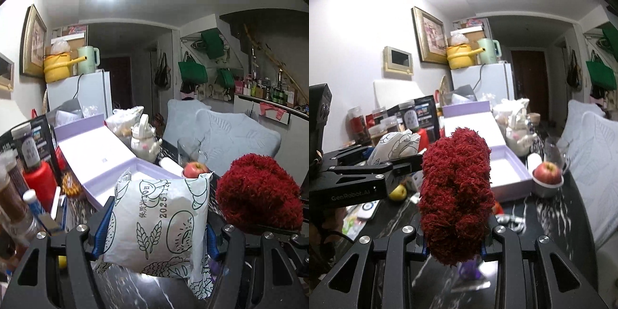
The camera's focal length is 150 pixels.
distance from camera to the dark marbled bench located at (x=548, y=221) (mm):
276
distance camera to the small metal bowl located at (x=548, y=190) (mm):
313
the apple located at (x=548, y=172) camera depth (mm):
314
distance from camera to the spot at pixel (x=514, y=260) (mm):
51
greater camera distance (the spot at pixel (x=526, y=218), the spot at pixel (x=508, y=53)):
spot at pixel (x=508, y=53)
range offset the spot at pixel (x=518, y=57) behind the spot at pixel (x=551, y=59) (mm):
430
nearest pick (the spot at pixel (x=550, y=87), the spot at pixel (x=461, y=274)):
spot at pixel (x=461, y=274)
